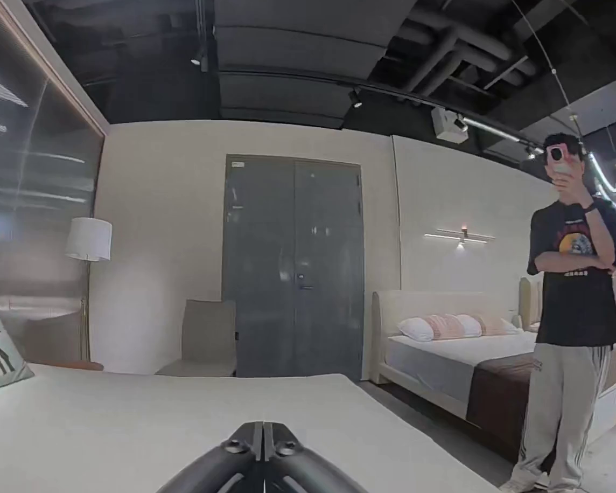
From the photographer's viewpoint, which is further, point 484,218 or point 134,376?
point 484,218

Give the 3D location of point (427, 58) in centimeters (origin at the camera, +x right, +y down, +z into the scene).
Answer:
(135.5, -211.1, 289.3)

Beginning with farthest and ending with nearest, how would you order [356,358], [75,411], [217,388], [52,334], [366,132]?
1. [366,132]
2. [356,358]
3. [52,334]
4. [217,388]
5. [75,411]

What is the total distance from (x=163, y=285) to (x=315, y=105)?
233.6 centimetres

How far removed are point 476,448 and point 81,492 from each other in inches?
77.16

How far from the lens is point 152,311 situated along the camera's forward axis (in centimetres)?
259.5

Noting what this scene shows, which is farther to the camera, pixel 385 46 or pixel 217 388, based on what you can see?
pixel 385 46

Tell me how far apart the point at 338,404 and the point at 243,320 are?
1.994 meters

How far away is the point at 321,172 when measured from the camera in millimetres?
3225

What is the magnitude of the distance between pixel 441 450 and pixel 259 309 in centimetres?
239.8

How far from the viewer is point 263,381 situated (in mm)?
1222

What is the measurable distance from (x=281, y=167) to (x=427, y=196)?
1.716 meters

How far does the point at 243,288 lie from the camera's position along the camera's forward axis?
2850 mm

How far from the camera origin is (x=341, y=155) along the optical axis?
10.872 ft

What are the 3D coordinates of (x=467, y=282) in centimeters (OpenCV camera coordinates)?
(195.3, 37.1, 342.0)

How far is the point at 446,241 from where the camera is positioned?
3433 millimetres

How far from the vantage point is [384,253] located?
3.240 metres

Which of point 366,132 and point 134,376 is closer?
point 134,376

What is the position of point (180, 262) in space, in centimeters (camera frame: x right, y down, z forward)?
(-120.8, 13.3, 274.1)

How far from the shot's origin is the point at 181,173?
2.888 meters

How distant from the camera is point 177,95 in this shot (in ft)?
9.924

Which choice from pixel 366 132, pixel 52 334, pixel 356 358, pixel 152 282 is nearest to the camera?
pixel 52 334

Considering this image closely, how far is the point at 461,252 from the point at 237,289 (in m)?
2.643
